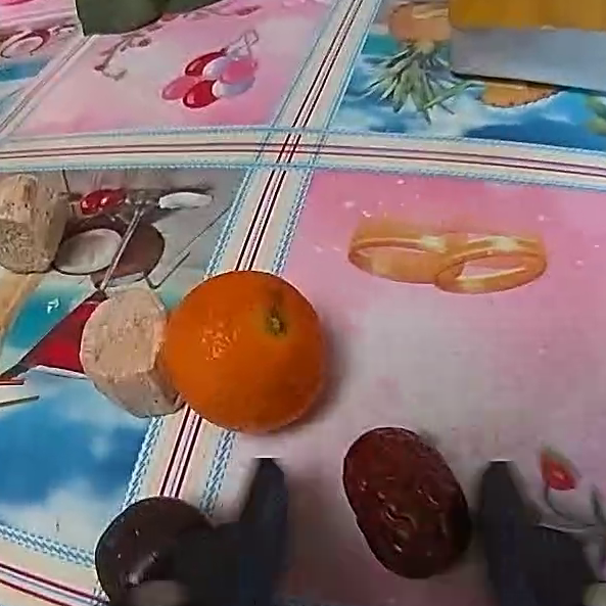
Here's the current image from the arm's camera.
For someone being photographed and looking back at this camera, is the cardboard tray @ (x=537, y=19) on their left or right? left
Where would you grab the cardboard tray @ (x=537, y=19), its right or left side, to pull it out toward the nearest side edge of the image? right
